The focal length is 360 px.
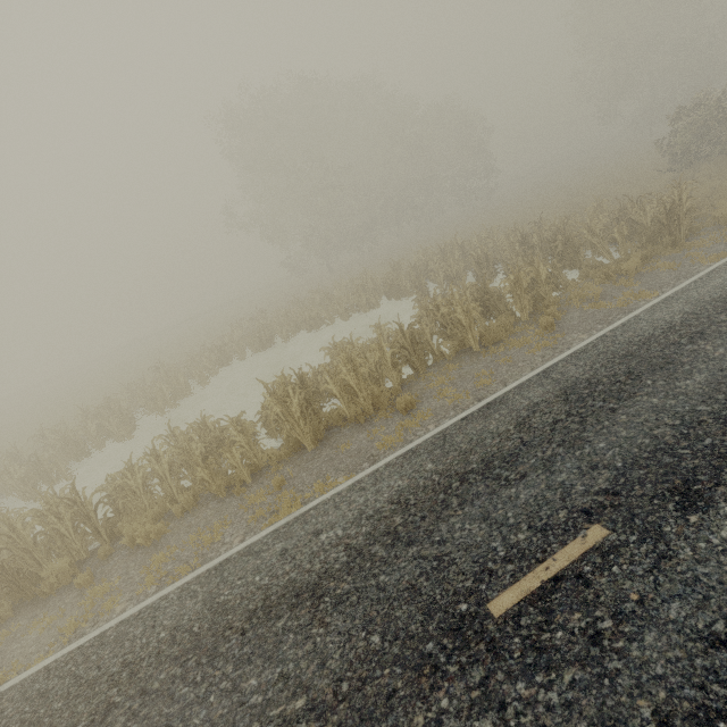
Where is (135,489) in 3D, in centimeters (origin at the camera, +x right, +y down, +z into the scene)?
(-604, 333, 963)

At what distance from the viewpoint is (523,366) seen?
912cm

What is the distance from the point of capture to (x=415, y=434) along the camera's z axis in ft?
27.0

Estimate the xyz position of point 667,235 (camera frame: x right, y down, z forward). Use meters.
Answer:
(10.32, -4.34, 12.34)

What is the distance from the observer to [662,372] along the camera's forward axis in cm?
667

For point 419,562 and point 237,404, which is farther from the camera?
point 237,404

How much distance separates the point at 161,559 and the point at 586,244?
58.3 feet

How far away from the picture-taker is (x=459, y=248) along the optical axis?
65.3 feet

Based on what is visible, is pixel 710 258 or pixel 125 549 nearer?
pixel 125 549

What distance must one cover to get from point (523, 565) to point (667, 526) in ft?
5.64

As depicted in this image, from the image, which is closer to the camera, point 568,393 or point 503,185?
point 568,393

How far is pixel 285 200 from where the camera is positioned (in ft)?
107

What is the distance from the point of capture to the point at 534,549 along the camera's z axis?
463 cm

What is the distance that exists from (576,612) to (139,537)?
345 inches

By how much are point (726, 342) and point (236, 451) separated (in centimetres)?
1037

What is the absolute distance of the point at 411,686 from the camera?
3824 millimetres

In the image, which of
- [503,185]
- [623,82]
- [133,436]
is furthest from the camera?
[503,185]

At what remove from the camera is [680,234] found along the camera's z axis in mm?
12328

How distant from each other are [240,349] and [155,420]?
5986 millimetres

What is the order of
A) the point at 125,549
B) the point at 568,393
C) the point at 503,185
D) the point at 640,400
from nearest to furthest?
1. the point at 640,400
2. the point at 568,393
3. the point at 125,549
4. the point at 503,185
